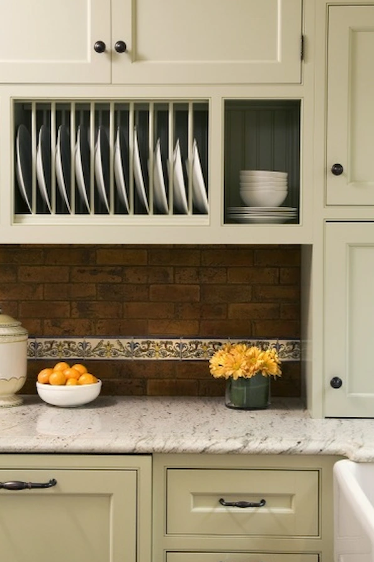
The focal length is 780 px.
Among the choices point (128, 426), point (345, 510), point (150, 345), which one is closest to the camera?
point (345, 510)

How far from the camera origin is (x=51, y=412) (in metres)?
2.32

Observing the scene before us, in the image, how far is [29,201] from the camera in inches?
92.5

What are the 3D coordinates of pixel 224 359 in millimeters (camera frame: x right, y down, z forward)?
(112, 232, 2321)

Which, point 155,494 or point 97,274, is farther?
point 97,274

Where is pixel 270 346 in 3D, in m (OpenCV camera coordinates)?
(0.27, 0.21, 2.56)

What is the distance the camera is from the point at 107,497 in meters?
2.01

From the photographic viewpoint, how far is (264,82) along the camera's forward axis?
2174 mm

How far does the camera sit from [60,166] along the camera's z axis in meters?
2.27

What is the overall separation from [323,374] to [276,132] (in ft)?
2.65

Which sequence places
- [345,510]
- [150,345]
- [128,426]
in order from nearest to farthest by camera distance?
[345,510] < [128,426] < [150,345]

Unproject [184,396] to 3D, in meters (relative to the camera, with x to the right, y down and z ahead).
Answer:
(-0.01, 0.38, 2.57)

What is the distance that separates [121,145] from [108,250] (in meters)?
0.38

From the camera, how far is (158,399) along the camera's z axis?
2.51 meters

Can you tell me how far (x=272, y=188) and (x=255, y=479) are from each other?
2.72 ft

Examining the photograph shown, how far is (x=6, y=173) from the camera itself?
87.6 inches

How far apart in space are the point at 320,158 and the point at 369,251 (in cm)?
29

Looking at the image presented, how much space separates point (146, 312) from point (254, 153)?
63 cm

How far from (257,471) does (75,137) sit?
112 cm

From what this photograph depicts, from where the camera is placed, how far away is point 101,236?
2.22 metres

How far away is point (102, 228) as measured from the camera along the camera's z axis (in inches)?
87.2

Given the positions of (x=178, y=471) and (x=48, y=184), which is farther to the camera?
(x=48, y=184)

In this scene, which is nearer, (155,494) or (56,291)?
(155,494)
